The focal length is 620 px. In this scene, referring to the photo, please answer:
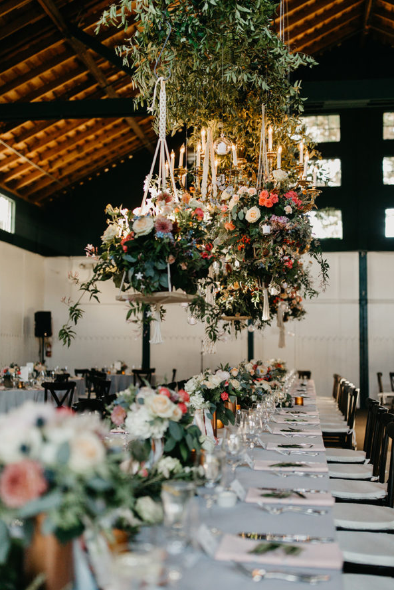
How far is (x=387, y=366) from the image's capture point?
1435 cm

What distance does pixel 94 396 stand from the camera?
12.8 m

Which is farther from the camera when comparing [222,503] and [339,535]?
[339,535]

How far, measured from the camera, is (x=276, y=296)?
5.50 m

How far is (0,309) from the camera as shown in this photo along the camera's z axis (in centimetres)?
1323

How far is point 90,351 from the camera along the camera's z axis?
1546 centimetres

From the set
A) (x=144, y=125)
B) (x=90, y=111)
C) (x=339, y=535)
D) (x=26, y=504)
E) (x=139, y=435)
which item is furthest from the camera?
(x=144, y=125)

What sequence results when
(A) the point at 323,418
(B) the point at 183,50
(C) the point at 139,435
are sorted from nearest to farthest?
(C) the point at 139,435
(B) the point at 183,50
(A) the point at 323,418

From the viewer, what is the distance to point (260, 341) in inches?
585

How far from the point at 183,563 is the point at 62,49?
10707mm

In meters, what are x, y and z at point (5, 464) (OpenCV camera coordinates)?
(-0.39, 0.35, 1.26)

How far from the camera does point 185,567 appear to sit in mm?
1329

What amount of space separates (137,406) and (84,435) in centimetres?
89

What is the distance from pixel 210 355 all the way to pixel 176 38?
1199cm

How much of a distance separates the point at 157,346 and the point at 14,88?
6.84 metres

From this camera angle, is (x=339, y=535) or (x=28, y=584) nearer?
(x=28, y=584)

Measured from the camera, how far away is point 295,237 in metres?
4.37

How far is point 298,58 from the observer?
4.16 meters

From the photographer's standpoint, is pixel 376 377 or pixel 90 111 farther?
pixel 376 377

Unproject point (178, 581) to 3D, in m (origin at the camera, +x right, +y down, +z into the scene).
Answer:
(-0.04, 0.59, 1.27)

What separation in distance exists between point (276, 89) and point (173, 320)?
1113 centimetres

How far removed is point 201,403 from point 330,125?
524 inches

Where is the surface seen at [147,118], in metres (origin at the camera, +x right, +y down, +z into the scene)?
(-1.07, -3.81, 13.40)
